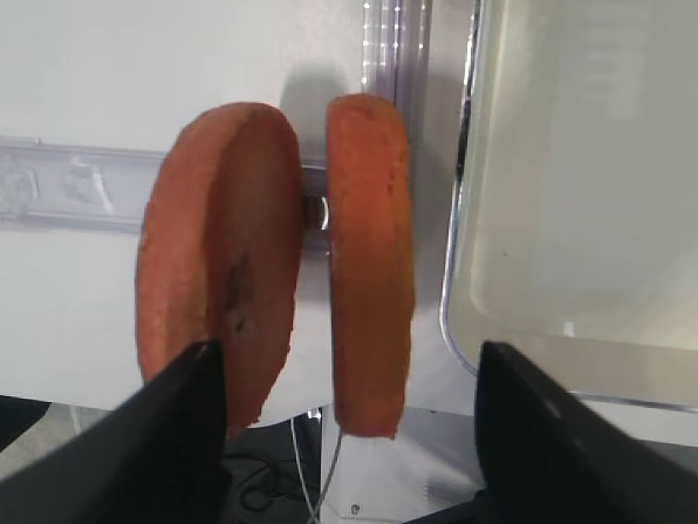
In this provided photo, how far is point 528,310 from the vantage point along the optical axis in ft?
0.736

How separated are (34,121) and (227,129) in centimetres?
12.8

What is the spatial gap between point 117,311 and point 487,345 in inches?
7.52

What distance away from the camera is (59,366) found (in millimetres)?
275

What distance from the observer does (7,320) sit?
268mm

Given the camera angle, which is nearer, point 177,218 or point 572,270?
point 177,218

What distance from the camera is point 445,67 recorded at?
19.0 centimetres

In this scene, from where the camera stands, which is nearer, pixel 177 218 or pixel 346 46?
pixel 177 218

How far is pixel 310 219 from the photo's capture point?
213mm

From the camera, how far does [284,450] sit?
1.183 m

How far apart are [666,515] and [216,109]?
0.433ft

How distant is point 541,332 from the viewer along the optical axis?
0.228 m

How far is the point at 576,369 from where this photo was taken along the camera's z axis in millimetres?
214

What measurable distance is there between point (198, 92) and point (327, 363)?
0.124 m

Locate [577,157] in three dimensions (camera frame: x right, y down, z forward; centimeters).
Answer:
(7.8, -3.6, 19.7)

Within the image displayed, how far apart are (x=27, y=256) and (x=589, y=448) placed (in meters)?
0.245

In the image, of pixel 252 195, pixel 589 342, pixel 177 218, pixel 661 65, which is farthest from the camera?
pixel 589 342

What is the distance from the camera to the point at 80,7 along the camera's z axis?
0.668 ft

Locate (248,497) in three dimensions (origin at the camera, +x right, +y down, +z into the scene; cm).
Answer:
(-21.5, 50.5, 127.0)

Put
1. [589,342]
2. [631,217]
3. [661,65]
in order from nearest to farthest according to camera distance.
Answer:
[661,65] < [631,217] < [589,342]

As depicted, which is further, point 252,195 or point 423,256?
point 423,256

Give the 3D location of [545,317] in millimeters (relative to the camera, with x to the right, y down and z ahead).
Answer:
(76, 21, 224)

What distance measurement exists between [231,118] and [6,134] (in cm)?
13.7
